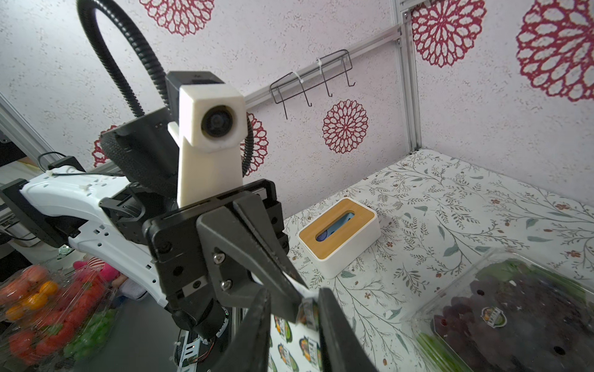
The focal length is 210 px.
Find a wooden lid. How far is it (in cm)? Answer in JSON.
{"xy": [322, 248], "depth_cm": 47.2}
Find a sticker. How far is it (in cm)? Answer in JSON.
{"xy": [493, 315], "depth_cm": 25.2}
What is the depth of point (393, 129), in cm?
77.3
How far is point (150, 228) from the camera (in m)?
0.128
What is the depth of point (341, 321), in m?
0.073
